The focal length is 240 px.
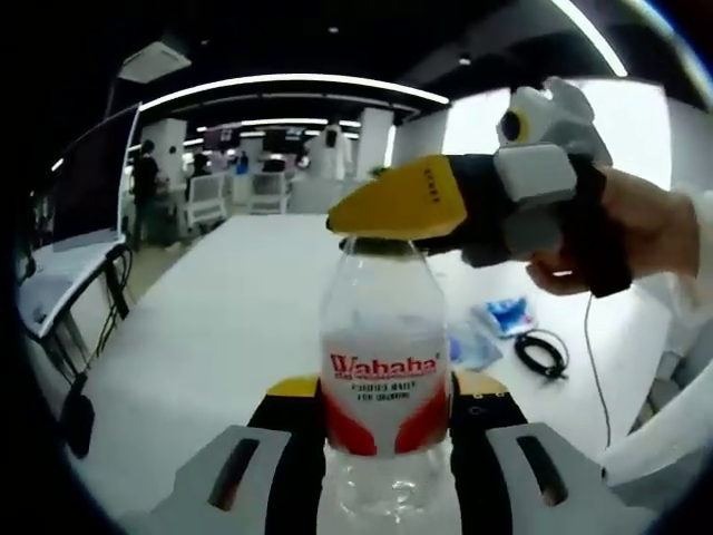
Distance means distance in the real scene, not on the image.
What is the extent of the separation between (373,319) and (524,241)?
0.238ft

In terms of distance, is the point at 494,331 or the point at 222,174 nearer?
the point at 494,331

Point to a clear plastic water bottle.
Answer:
(384, 379)

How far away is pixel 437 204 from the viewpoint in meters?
0.07

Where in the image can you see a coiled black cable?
(543, 354)

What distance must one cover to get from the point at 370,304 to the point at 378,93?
546.3cm

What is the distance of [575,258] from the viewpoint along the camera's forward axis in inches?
4.08

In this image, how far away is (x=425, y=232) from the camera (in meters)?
0.08

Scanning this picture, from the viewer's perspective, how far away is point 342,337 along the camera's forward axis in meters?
0.08

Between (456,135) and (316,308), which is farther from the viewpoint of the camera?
(456,135)

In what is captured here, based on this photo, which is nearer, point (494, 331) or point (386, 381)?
point (386, 381)

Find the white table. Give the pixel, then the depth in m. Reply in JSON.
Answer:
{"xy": [212, 323], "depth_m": 0.313}

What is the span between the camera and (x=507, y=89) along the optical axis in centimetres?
239.5

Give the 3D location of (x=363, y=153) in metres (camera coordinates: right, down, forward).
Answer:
(-0.372, -2.774, 4.921)

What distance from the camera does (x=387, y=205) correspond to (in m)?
0.08

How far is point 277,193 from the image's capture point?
244.2cm

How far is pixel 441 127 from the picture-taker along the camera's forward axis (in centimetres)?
402.8

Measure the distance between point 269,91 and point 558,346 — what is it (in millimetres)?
5746

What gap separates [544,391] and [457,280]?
0.37 meters

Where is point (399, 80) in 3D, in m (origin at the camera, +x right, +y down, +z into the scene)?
(0.362, -3.629, 3.338)
